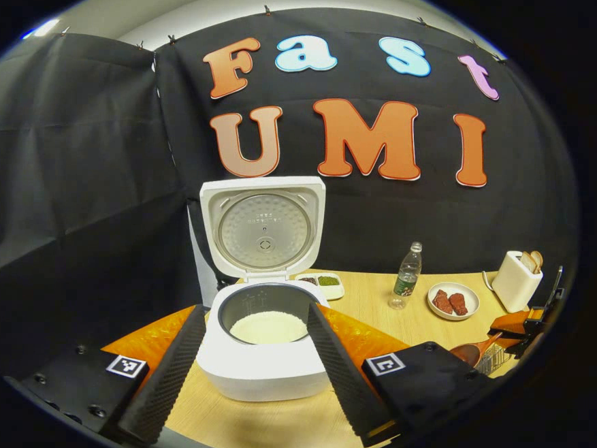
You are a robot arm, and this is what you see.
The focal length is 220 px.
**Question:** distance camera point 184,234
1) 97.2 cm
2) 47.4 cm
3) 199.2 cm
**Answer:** 1)

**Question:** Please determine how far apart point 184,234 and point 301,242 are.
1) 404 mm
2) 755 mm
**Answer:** 2)

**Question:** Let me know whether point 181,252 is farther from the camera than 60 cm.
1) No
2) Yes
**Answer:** 2)

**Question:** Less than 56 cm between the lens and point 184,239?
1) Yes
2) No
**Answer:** 2)

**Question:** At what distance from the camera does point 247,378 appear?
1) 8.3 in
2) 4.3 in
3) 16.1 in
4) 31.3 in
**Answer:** 1)

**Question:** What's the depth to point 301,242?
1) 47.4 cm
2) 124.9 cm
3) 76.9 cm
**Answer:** 1)

